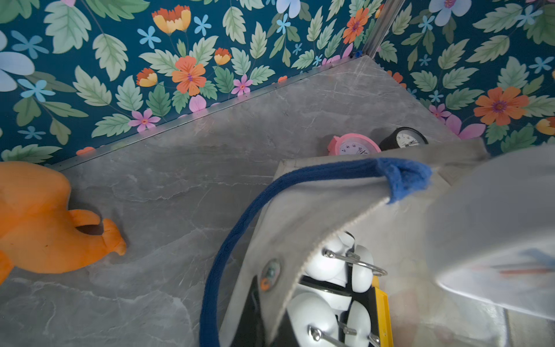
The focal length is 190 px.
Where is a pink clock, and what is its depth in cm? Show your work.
Pixel: (353, 143)
Edge pixels: (328, 144), (375, 143)
Size in the image = sqrt((375 - 328)^2 + (144 - 143)^2) = 47 px
Physical size: about 9.8 cm
Distance = focal length * physical size / size in the image = 190 * 9.8 / 47 = 39.6 cm
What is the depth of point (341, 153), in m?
0.413
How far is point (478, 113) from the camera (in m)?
0.521
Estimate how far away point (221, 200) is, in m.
0.379
